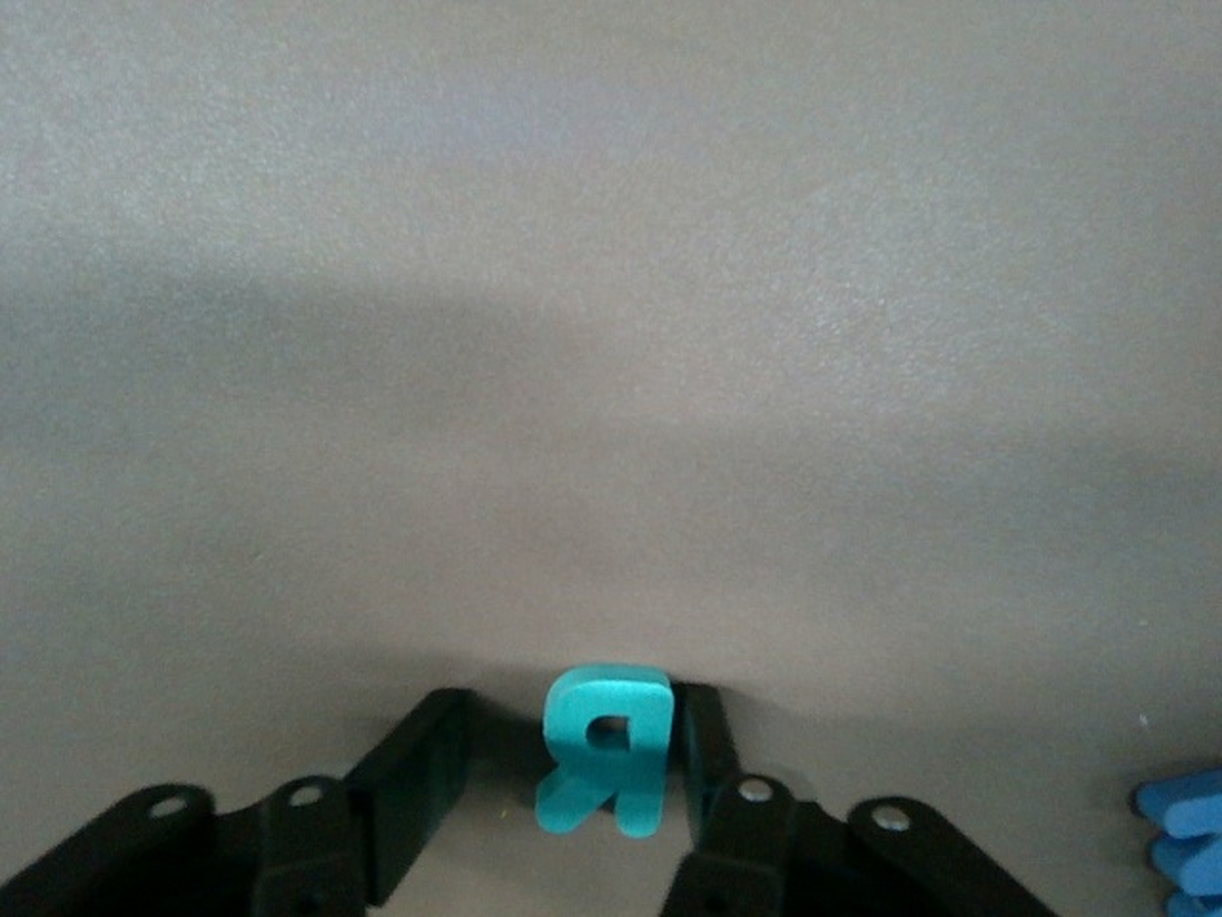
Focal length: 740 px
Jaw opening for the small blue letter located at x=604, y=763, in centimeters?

Approximately 2.4 centimeters.

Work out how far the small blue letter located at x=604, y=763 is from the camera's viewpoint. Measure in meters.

Approximately 0.147 meters.

